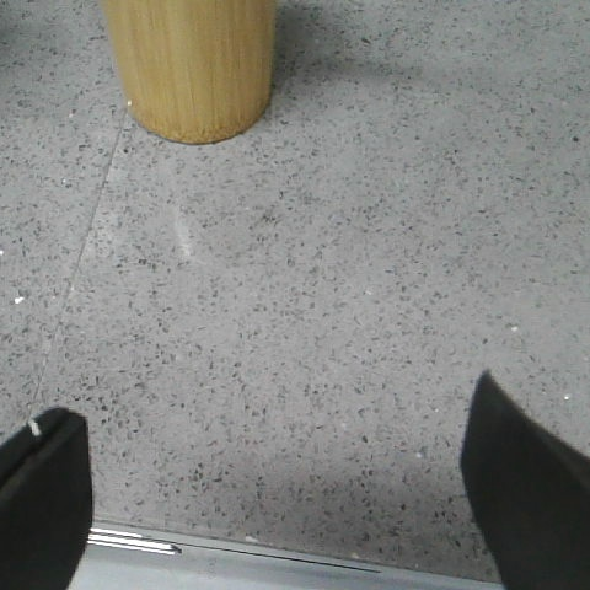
Right or left: which way to slide the gripper toward the tall bamboo cylinder? Answer in a sentence.
To grasp the tall bamboo cylinder, the jaws have to slide left.

How far must I push the gripper forward so the fingertips line up with the tall bamboo cylinder? Answer in a sentence.
Moving straight along its axis, the tool tip reaches the level of the tall bamboo cylinder after 0.183 m.

